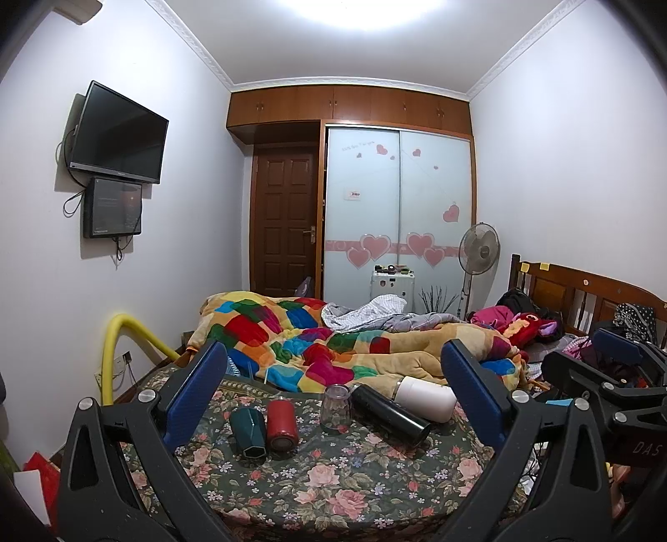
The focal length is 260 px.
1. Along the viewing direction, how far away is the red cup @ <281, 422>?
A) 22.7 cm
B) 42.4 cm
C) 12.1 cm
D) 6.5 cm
B
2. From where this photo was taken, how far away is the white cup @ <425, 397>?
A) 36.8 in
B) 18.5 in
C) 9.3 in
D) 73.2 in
B
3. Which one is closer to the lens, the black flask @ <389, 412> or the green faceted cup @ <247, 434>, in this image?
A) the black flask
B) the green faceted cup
B
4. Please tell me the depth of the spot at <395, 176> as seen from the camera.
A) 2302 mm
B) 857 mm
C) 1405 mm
A
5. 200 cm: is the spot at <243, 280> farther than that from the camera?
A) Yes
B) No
A
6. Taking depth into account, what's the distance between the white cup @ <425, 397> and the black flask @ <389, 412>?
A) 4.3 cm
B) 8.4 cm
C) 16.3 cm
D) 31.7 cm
B
